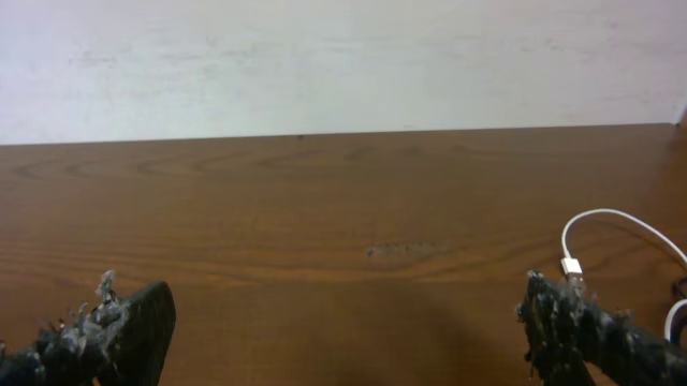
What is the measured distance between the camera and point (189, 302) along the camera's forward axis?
0.313 m

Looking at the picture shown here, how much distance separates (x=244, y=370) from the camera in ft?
0.841

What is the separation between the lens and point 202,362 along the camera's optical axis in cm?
26.3

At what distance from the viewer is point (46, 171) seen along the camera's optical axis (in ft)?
1.805

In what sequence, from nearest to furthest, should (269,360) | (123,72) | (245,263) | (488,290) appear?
(269,360) → (488,290) → (245,263) → (123,72)

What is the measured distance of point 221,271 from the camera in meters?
0.343

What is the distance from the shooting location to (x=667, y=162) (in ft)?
1.551

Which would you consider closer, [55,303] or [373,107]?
[55,303]

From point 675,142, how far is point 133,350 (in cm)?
71.9

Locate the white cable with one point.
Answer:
[614,211]

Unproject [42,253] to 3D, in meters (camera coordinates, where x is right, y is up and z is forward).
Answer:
(-0.328, -0.068, 0.379)

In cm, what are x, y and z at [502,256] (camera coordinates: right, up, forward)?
(16.0, -6.4, 34.1)

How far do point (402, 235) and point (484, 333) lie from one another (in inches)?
5.17

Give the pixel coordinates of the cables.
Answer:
(569, 263)

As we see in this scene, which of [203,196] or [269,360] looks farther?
[203,196]

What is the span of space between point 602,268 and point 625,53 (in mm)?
397

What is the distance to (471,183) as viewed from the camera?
45.5 cm

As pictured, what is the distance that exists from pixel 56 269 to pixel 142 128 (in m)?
0.330

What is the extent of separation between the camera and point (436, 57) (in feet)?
1.749
